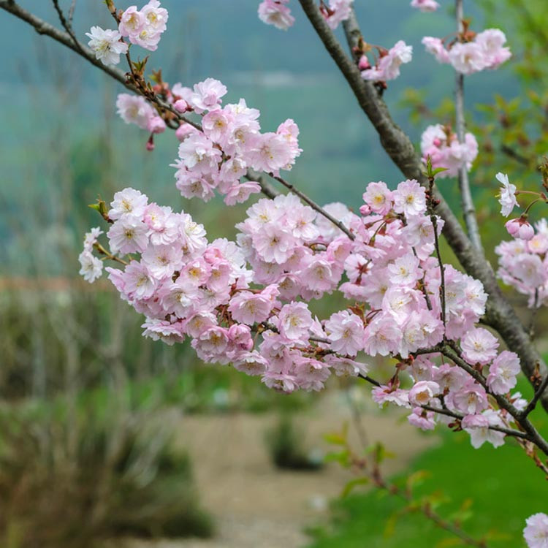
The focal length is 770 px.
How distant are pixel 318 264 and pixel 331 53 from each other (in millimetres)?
613

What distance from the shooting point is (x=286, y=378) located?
1.19m

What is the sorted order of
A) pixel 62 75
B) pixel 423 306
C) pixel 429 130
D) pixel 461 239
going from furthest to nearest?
pixel 62 75 → pixel 429 130 → pixel 461 239 → pixel 423 306

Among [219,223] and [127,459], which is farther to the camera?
[219,223]

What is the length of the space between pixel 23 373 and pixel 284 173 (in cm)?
587

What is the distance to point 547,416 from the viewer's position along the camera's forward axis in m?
6.44

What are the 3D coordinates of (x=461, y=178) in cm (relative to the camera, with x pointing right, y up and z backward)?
(49, 25, -201)

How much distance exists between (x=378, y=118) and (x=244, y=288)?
0.68 meters

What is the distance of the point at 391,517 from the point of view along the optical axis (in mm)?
2406

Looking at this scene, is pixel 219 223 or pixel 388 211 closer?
pixel 388 211

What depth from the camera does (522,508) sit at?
6.62m

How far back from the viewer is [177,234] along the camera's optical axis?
1.12 meters

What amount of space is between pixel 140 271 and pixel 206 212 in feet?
18.4

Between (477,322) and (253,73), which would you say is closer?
(477,322)

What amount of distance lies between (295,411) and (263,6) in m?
9.63

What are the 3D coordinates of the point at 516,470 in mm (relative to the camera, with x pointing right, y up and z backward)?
(2509, -2033, -7984)

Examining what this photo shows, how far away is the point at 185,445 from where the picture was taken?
7.69m

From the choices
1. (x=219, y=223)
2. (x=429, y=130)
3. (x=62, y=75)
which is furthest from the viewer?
(x=219, y=223)

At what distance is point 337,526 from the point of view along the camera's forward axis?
764 centimetres

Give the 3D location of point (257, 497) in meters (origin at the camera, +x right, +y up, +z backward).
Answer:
(-0.19, -2.58, -8.92)

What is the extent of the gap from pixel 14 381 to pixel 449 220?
32.7 ft

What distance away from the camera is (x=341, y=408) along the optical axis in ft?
46.3

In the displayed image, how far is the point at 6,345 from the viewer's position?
20.9ft
